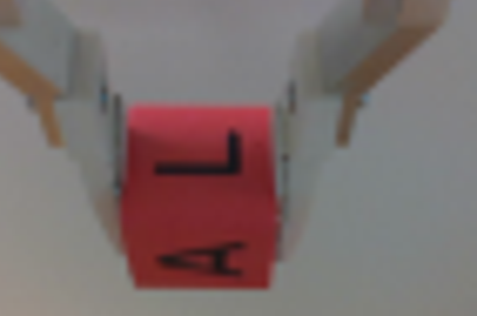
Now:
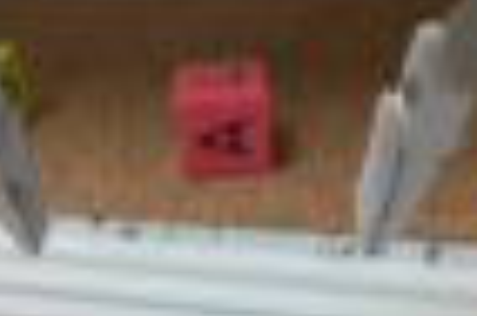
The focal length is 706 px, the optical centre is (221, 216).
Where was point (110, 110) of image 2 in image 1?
out of view
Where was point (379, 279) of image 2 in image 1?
out of view
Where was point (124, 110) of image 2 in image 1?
out of view
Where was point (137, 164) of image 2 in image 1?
out of view
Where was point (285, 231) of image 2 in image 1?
out of view
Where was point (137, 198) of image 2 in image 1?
out of view
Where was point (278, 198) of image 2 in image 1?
out of view
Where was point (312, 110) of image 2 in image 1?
out of view
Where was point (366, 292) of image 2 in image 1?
out of view
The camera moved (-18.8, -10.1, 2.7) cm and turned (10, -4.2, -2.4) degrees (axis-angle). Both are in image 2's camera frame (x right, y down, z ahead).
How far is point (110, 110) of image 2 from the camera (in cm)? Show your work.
In image 1: out of view, so can't triangulate
Depth: about 34.5 cm
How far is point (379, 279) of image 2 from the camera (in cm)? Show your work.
In image 1: out of view, so can't triangulate
Depth: about 25.1 cm
